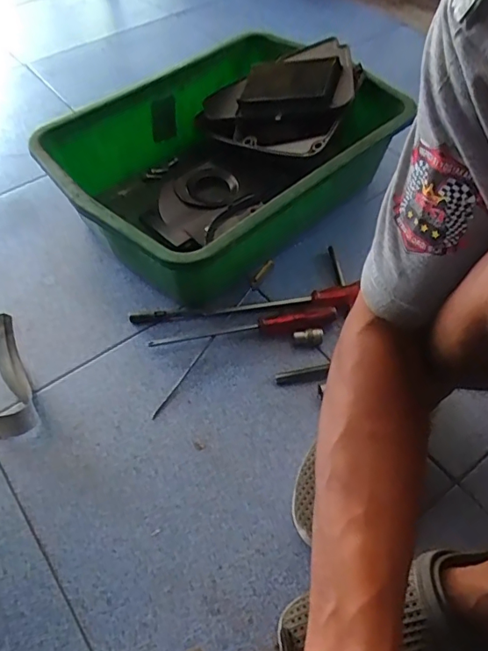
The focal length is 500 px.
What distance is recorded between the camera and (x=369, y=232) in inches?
35.16

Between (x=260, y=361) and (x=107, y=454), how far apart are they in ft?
0.732

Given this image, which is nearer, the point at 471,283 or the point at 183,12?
the point at 471,283

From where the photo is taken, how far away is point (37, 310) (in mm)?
749

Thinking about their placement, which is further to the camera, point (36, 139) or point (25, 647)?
point (36, 139)

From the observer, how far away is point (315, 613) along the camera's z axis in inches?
12.02

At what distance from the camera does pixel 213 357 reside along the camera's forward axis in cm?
67.6

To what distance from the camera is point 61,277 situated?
0.799 m

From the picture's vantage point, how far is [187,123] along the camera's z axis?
2.939 feet

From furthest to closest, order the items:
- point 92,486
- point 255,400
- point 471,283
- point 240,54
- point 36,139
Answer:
point 240,54 > point 36,139 > point 255,400 > point 92,486 > point 471,283

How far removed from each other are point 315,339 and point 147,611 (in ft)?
1.215

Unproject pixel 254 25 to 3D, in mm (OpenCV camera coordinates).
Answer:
(26, -714, 1198)

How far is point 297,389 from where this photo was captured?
64.6 cm

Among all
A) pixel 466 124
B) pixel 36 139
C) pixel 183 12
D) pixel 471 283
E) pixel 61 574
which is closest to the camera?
pixel 466 124

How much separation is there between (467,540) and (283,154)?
587mm

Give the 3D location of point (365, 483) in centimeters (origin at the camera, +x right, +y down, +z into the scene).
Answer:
(7.7, 10.0, 32.0)

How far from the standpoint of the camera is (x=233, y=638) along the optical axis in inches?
19.22

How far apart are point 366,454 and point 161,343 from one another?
41.4cm

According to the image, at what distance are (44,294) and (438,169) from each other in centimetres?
64.7

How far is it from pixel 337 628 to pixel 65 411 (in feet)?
1.489

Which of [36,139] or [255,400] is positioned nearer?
[255,400]

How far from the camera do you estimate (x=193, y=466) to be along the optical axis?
0.589 meters

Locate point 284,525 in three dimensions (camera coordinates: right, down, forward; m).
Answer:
(0.044, 0.218, 0.549)
